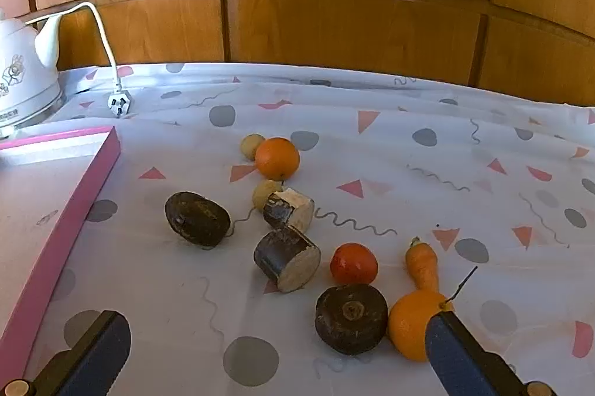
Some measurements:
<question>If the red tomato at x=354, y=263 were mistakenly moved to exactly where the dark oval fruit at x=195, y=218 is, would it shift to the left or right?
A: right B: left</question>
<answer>B</answer>
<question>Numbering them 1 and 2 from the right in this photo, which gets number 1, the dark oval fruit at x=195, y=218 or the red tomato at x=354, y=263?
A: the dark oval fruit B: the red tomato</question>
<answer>B</answer>
